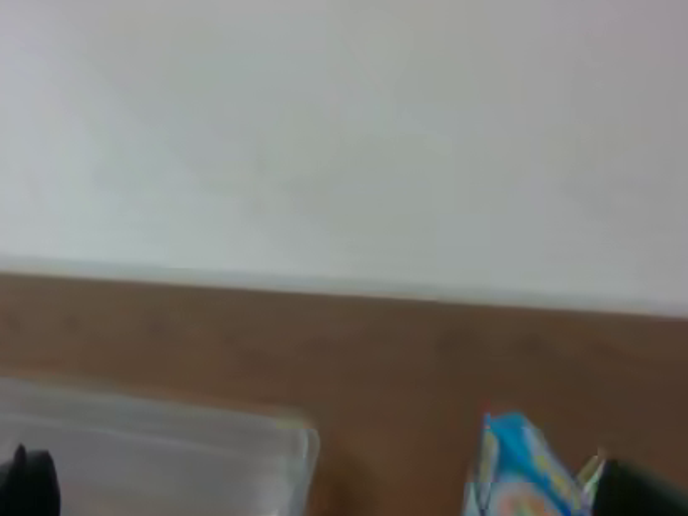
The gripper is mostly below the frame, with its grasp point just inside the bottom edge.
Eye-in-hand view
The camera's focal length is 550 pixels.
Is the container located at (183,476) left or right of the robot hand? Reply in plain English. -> Hmm, left.
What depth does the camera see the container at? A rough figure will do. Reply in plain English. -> I'd estimate 16 inches.
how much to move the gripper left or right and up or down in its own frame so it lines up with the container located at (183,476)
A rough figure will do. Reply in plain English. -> It's 4 inches to the left and 9 inches down in the gripper's frame.
